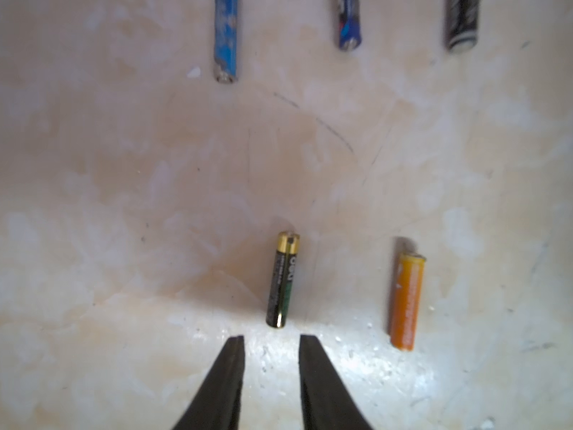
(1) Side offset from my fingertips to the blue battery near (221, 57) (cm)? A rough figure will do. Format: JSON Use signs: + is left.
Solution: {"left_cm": 2}
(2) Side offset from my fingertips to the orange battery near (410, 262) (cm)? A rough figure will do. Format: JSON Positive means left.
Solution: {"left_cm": -7}
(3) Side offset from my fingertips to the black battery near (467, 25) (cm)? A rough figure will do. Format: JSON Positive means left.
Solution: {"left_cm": -9}
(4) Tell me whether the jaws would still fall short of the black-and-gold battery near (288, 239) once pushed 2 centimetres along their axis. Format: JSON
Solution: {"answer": true}
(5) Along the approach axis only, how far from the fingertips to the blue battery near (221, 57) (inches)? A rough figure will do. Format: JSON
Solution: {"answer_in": 3}
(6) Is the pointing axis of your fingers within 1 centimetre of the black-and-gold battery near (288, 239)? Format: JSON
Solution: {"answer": false}
